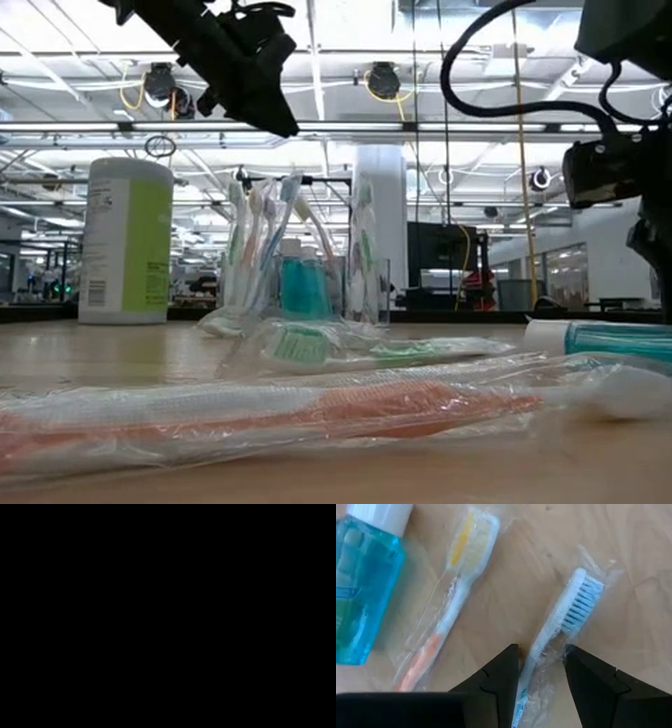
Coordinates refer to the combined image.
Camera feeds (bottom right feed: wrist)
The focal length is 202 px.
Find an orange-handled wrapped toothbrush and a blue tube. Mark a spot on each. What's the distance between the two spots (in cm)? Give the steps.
Orange-handled wrapped toothbrush: at (447, 610), depth ≈ 10.6 cm
Blue tube: at (353, 591), depth ≈ 9.4 cm
Offset across the image ≈ 4.1 cm
Depth offset = 10.6 − 9.4 = 1.2 cm
Total distance = √(offset across the image² + depth offset²) = √(4.1² + 1.2²) = 4.3 cm
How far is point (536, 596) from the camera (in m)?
0.107
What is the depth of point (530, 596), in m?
0.107
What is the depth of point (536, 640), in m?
0.101
